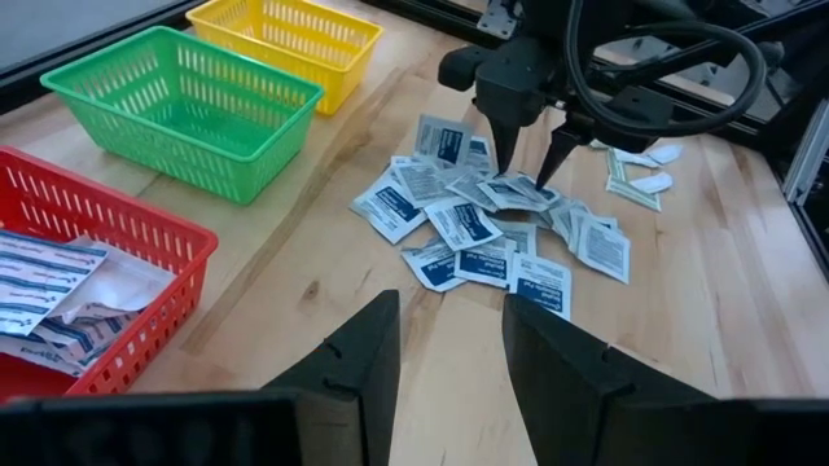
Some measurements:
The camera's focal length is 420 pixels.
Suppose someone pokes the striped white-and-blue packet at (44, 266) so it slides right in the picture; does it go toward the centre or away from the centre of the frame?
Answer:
toward the centre
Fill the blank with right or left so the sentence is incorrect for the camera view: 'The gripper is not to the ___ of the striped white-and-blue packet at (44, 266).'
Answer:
right
